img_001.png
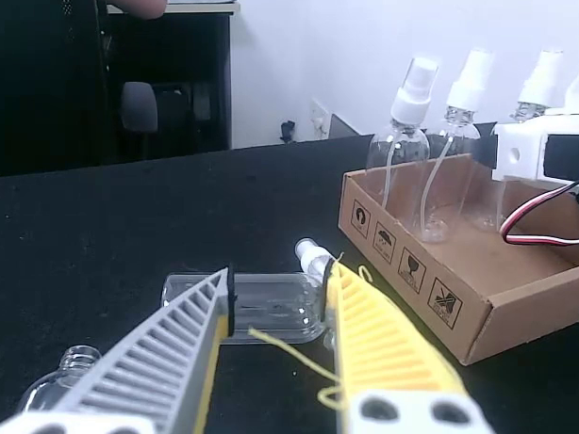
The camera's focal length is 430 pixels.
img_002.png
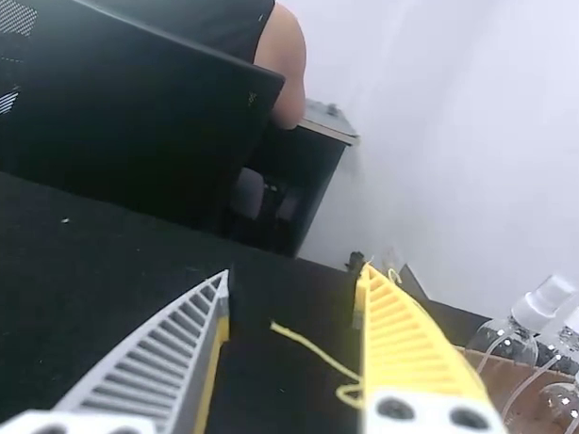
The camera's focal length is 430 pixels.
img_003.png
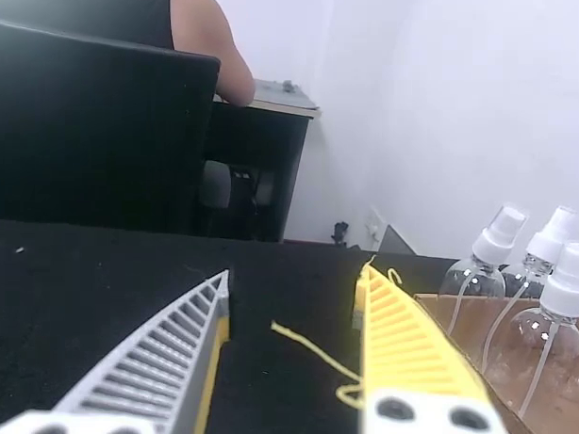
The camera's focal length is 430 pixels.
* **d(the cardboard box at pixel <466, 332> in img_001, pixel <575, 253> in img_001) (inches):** 5.9
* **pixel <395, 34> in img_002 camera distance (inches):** 60.9
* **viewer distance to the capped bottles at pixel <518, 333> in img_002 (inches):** 12.1
